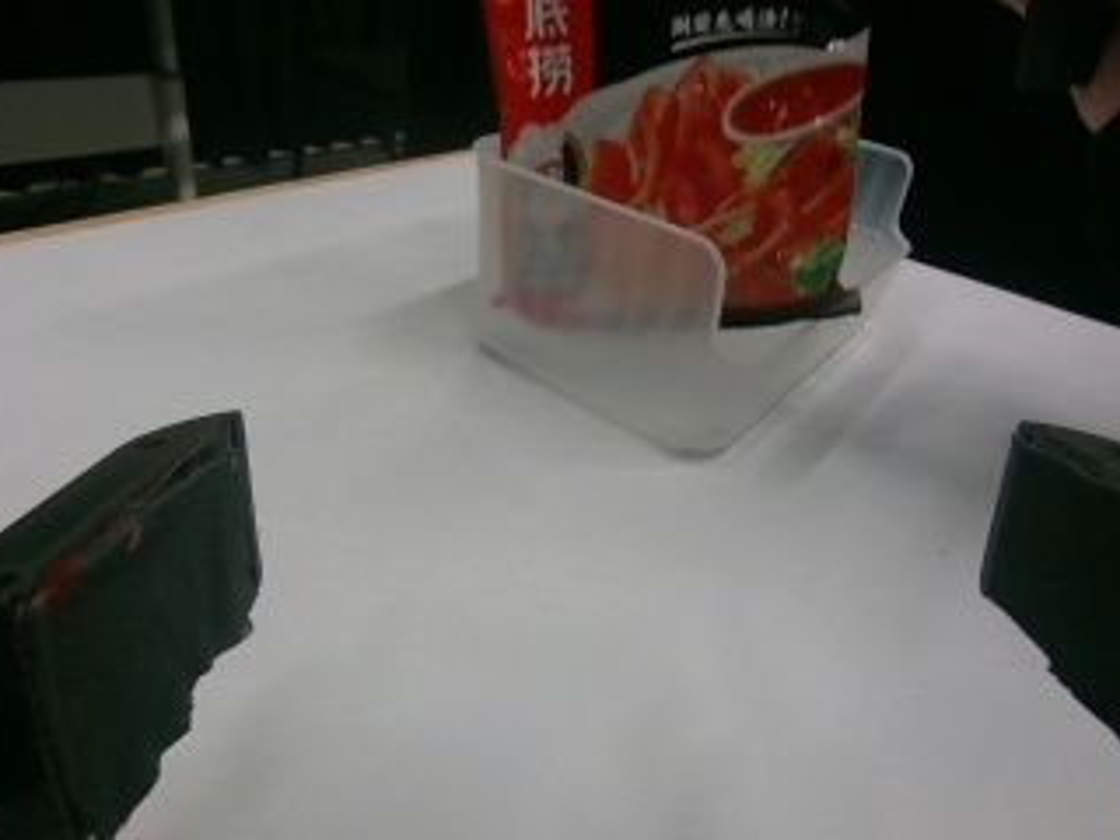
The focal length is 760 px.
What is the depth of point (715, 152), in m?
0.294
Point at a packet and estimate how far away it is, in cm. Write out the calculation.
Location: (680, 103)
Opposite edges: (512, 162), (852, 162)
Size in pixels = 852 - 512 = 340 px
Actual size ≈ 13.5 cm
Depth = focal length · actual size / size in pixels = 760 · 13.5 / 340 = 30.2 cm
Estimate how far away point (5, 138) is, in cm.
150.3
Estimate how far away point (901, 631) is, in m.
0.245
